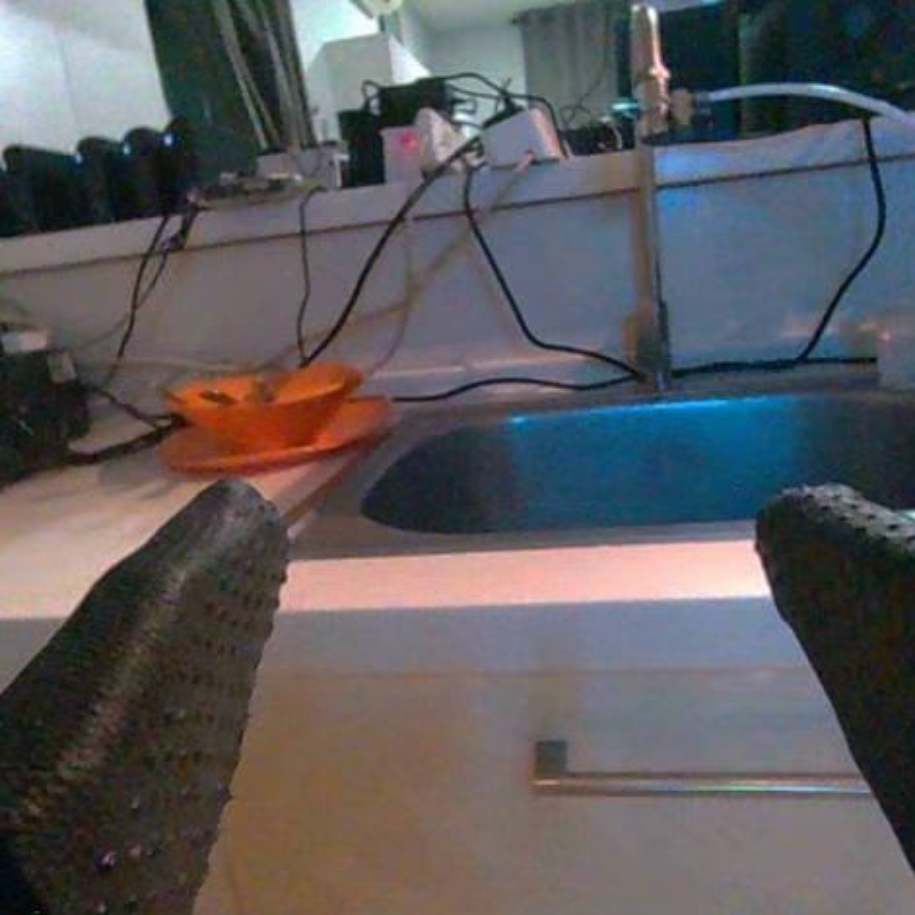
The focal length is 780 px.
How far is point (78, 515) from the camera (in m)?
0.591
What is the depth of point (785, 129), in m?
0.755
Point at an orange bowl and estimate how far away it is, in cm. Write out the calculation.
Location: (253, 412)
Endpoints: (190, 422), (344, 400)
Size in pixels = sqrt((344 - 190)**2 + (422 - 400)**2) = 156 px
Actual size ~ 13.1 cm
Distance = focal length * actual size / size in pixels = 780 * 13.1 / 156 = 65.5 cm
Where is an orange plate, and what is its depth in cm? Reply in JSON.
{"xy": [191, 451], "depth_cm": 69.3}
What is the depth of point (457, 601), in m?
0.363
